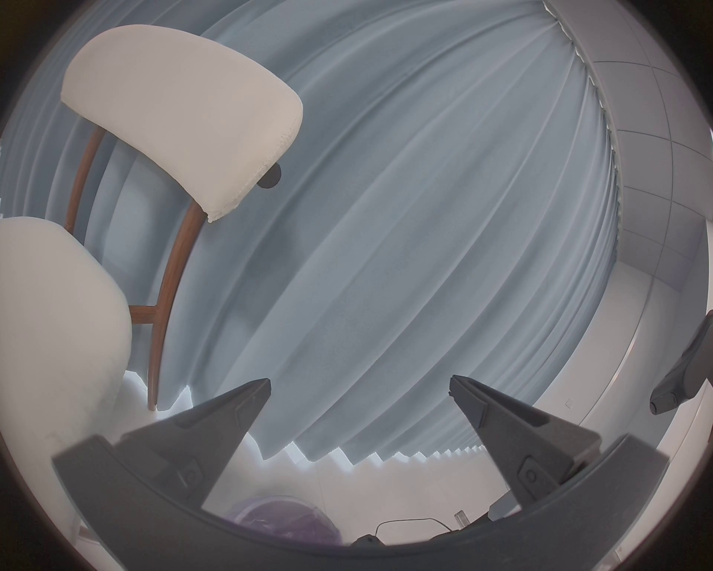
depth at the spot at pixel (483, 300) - 404mm
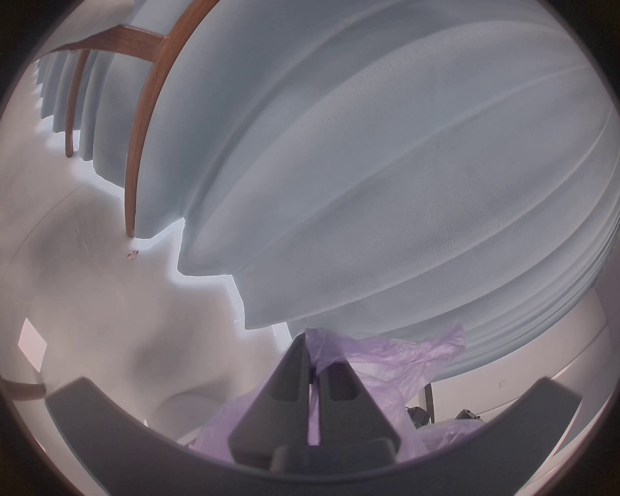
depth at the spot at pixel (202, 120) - 166mm
